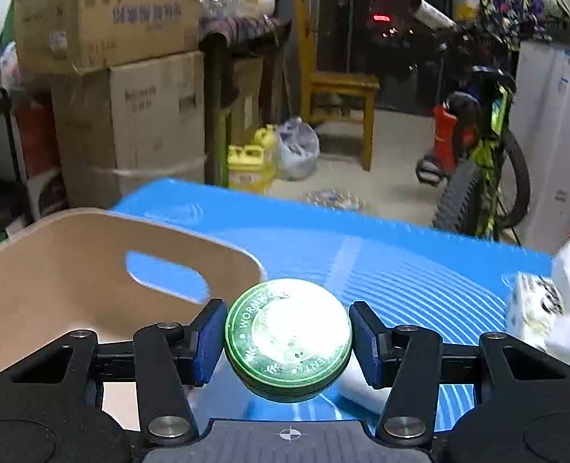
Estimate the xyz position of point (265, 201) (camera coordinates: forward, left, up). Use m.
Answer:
(0.608, 0.029, 0.046)

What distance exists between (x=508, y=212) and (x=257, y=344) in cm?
153.8

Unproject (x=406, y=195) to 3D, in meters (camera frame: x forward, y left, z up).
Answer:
(1.766, -0.555, 0.163)

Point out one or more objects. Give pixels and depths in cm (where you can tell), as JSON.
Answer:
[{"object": "tissue pack", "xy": [555, 314]}, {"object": "bin", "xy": [41, 271], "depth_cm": 29.4}, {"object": "round green tin", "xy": [287, 338], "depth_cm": 11.7}]

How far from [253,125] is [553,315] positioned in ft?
5.142

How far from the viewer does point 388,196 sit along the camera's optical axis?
1731 mm

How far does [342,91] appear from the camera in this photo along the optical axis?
6.054ft

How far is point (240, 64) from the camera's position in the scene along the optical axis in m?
1.466

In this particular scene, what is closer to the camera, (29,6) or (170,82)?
(29,6)

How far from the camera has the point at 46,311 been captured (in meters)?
0.305

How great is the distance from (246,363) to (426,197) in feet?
5.793

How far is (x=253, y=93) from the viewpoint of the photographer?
1.633 metres

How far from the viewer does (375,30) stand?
8.990 ft

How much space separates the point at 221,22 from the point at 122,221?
1.013 m

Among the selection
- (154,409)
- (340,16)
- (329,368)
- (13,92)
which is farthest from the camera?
(340,16)

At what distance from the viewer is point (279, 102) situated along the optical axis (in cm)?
193.6

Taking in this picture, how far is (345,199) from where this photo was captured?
164.3 cm

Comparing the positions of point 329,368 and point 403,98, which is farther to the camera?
point 403,98
